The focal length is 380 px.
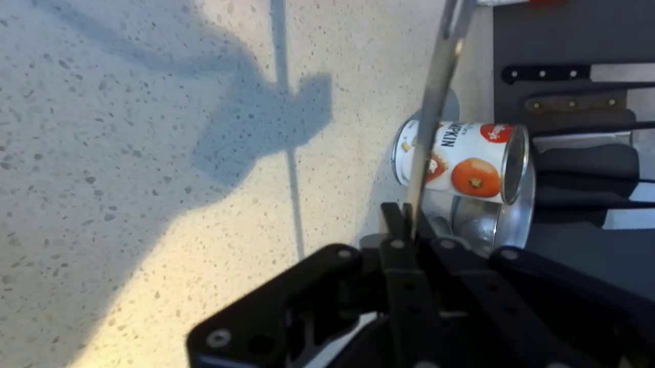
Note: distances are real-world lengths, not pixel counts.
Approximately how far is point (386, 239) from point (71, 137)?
0.485ft

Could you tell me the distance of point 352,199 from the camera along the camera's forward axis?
0.339 meters

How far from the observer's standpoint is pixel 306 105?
0.909 ft

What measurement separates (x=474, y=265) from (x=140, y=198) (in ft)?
0.548

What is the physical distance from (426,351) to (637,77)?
53.2cm

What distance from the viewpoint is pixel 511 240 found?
48.5 cm

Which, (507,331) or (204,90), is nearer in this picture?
(507,331)

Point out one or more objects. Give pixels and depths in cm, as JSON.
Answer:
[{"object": "pumpkin can", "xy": [468, 161], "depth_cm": 32.6}]

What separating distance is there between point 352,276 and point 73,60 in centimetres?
15.5

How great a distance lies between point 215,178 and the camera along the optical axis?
229 mm

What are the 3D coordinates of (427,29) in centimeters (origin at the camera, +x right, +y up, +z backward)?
(10.2, 16.3, -39.2)

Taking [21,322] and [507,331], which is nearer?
[507,331]

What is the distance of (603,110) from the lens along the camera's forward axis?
0.477 m

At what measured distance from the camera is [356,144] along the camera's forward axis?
330mm

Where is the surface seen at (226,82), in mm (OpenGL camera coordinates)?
(-62, 62, -225)

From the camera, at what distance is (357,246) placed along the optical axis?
0.358 m

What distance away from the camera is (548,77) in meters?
0.500

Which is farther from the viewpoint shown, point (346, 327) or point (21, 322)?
point (21, 322)
